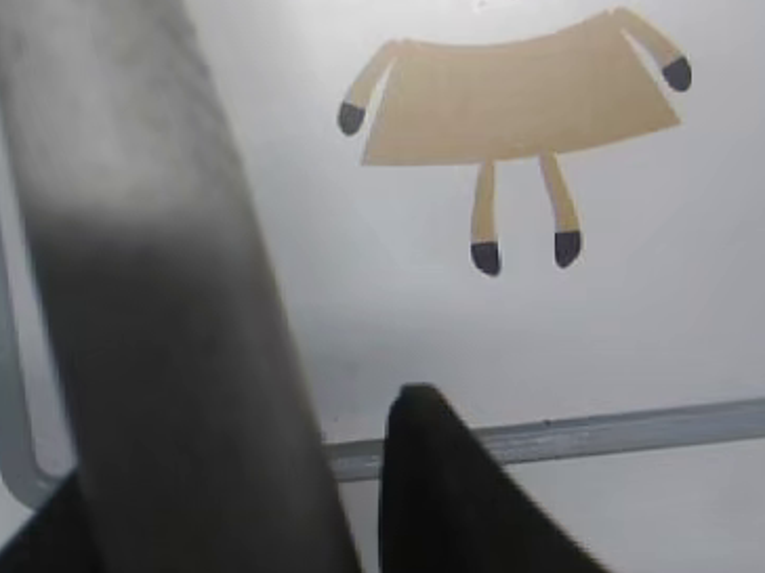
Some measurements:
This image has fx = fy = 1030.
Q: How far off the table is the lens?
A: 20.8 cm
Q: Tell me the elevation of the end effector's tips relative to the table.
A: 9.2 cm
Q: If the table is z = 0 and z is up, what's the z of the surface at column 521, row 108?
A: 0.0 cm
